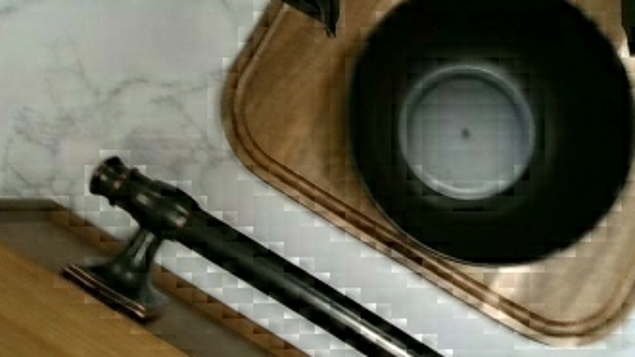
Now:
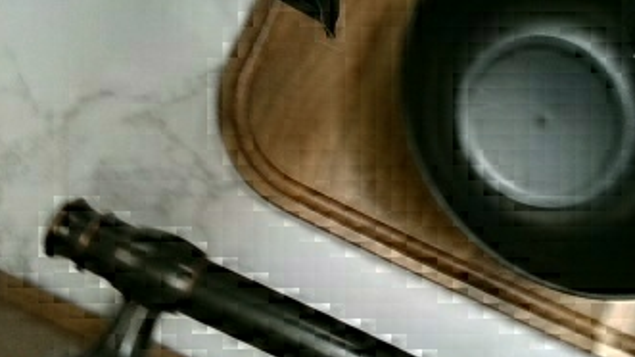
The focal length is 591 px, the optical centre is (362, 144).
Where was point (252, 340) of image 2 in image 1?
[222, 264]
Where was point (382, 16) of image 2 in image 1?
[353, 41]
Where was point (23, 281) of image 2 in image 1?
[68, 210]
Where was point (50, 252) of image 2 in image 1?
[93, 190]
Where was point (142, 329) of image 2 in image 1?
[149, 248]
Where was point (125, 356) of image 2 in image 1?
[137, 262]
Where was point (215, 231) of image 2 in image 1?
[212, 190]
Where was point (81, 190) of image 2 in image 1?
[116, 150]
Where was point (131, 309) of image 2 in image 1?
[143, 236]
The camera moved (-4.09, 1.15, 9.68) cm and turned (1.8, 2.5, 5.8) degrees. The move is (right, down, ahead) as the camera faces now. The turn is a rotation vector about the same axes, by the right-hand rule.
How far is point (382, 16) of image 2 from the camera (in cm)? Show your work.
Match in image 1: (353, 41)
Lens distortion: small
Without the rotation = (353, 41) rotated by (-1.8, -2.5, -5.8) degrees = (318, 63)
Parallax in x = 318 - 382 = -64 px
Pixels from centre = 318 - 362 = -44 px
Depth = (focal length · move right - pixels from centre · move ahead) / parallax = (591 · (-4.09) - (-44) · 9.68) / (-64) = (-2417.19 - (-425.92)) / (-64) = -1991.27 / (-64) = 31.1 cm
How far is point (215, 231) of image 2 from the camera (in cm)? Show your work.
Match in image 1: (212, 190)
Lens distortion: small
Without the rotation = (212, 190) rotated by (-1.8, -2.5, -5.8) degrees = (190, 226)
Parallax in x = 190 - 215 = -25 px
Pixels from centre = 190 - 362 = -172 px
Depth = (focal length · move right - pixels from centre · move ahead) / parallax = (591 · (-4.09) - (-172) · 9.68) / (-25) = (-2417.19 - (-1664.96)) / (-25) = -752.23 / (-25) = 30.1 cm
